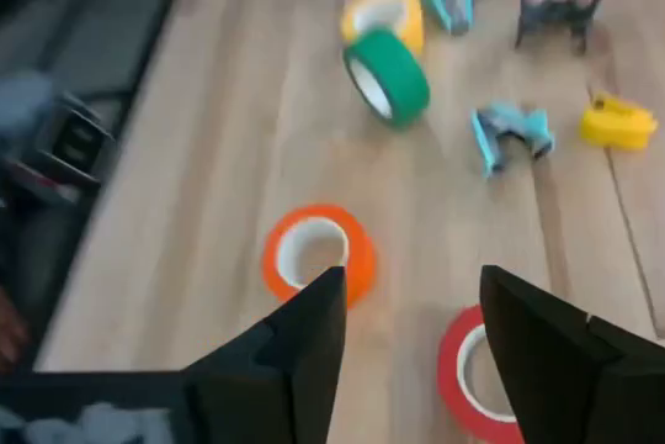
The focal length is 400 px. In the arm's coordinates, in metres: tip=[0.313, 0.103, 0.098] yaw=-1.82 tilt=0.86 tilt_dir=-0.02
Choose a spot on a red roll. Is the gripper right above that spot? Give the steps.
Red roll: pixel (478, 369)
Where the gripper would land: (457, 345)
Error right in the image ≈ 0.007 m
Error up in the image ≈ -0.008 m
Image right, in the arm's axes = (cos(yaw), sin(yaw)) = (cos(-1.82), sin(-1.82)) = (-0.247, -0.969)
Image up, in the arm's axes = (-sin(yaw), cos(yaw)) = (0.969, -0.247)
Move = error right * image right + error up * image up = 0.007 * (-0.247, -0.969) + (-0.008) * (0.969, -0.247) = (-0.009, -0.005) m
Goal = tip + move = (0.313, 0.103) + (-0.009, -0.005) = (0.304, 0.098) m
Distance to move = sqrt((-0.009)^2 + (-0.005)^2) = 0.010 m
Lined up (within 0.02 m)? 0.010 < 0.02, so yes
